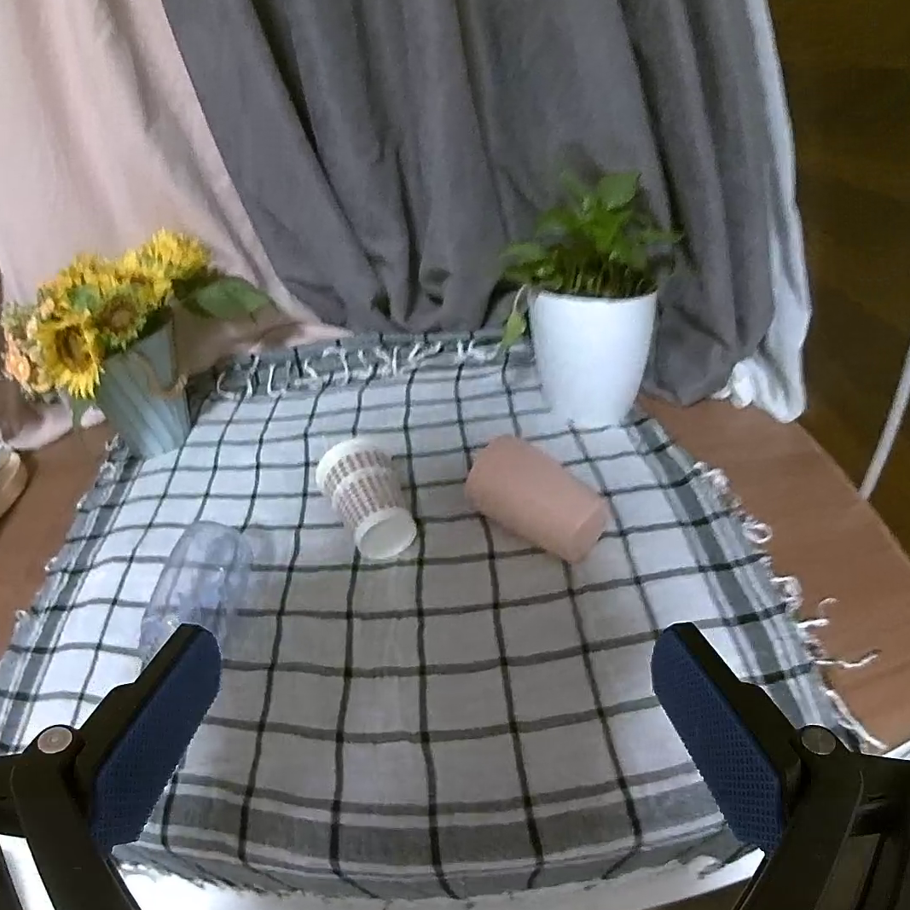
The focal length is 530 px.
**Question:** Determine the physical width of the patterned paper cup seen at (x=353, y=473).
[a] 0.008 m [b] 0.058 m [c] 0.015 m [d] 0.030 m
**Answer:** b

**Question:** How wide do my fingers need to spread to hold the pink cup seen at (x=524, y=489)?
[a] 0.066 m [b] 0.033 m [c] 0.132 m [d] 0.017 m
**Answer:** a

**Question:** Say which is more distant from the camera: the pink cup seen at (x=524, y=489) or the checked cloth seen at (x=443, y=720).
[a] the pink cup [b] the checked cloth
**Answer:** a

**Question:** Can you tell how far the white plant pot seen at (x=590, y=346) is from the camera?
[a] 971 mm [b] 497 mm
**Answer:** b

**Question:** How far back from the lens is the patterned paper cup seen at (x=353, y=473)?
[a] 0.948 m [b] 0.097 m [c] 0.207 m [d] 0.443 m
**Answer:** d

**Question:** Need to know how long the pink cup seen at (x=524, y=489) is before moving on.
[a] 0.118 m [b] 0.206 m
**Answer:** a

